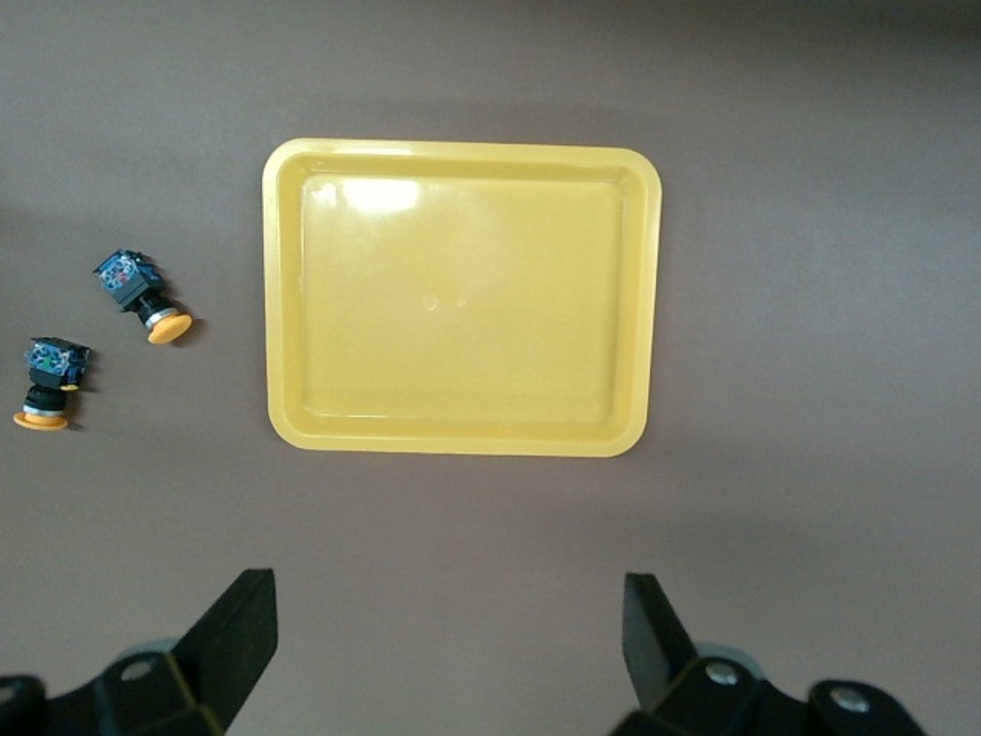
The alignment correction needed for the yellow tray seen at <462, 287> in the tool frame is 14 millimetres left and 90 millimetres up.
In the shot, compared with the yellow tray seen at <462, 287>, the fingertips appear lower.
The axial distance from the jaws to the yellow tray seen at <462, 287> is 383 millimetres.
